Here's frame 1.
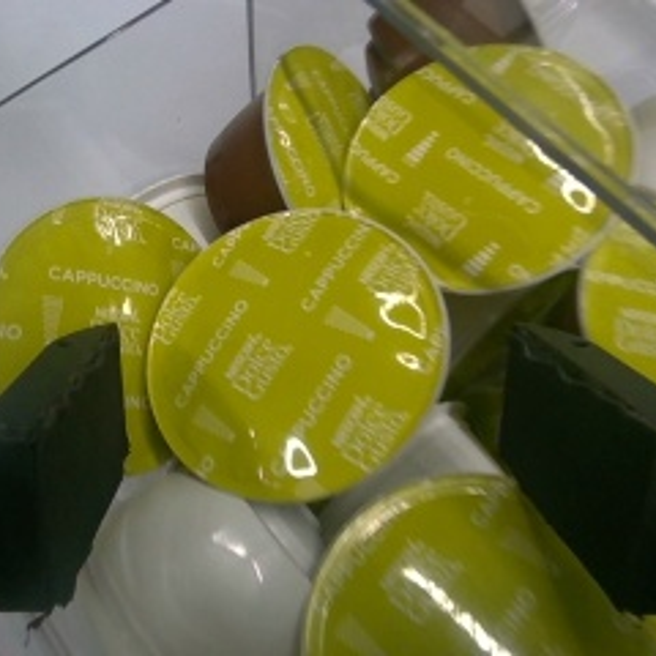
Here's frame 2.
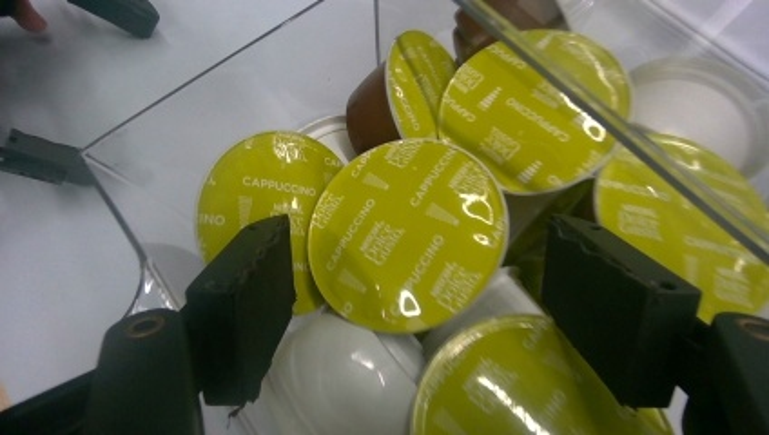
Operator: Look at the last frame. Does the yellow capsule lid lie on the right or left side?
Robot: Right.
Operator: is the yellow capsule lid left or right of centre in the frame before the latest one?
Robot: Right.
